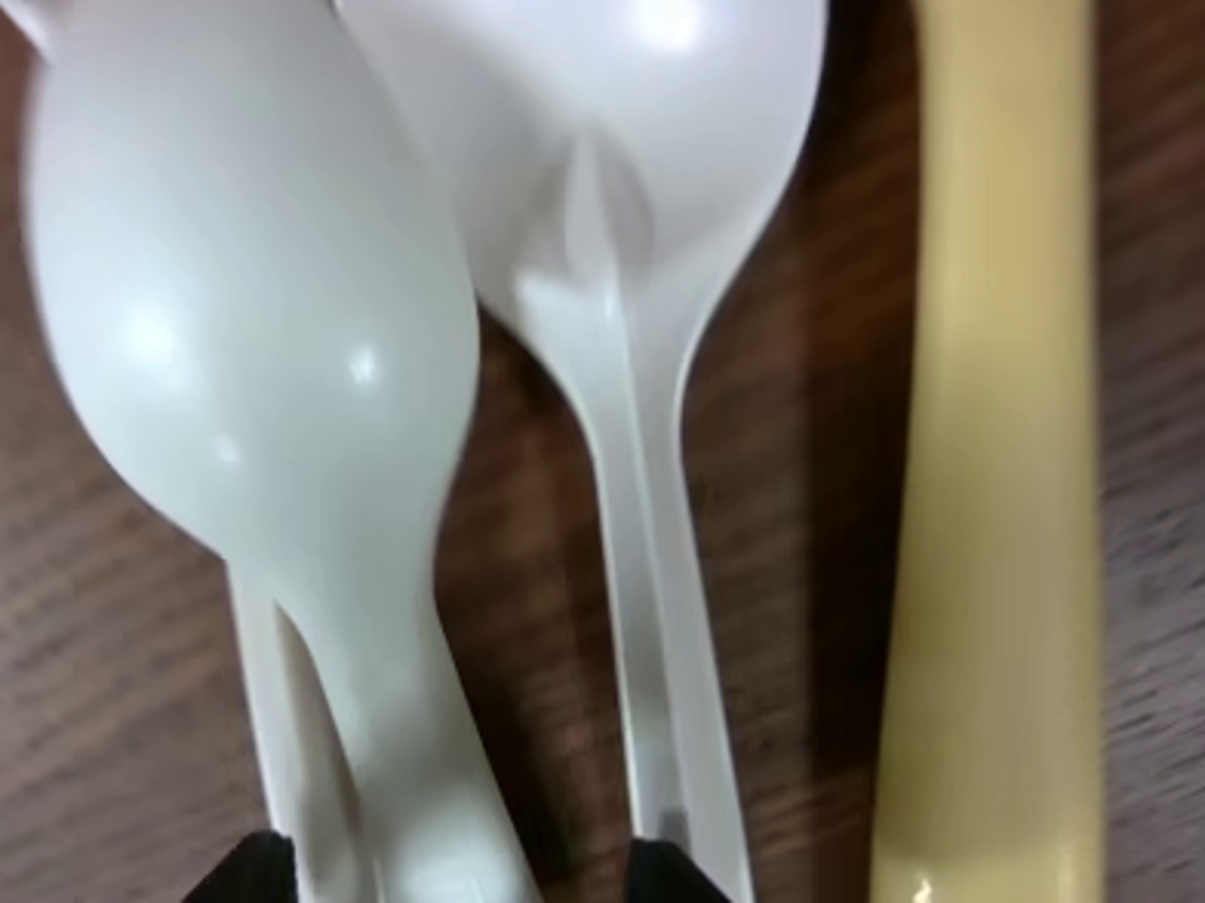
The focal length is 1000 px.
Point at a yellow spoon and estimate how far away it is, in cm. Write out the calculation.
Pixel: (991, 772)
Endpoints: (905, 520), (1098, 520)
Span in pixels = 1098 − 905 = 193 px
True span ≈ 1.7 cm
Depth = focal length × true span ÷ span in pixels = 1000 × 1.7 ÷ 193 = 8.8 cm
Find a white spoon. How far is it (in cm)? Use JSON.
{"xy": [600, 87], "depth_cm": 8.2}
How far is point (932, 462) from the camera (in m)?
0.090
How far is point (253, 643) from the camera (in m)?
0.101
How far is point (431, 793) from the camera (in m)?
0.096
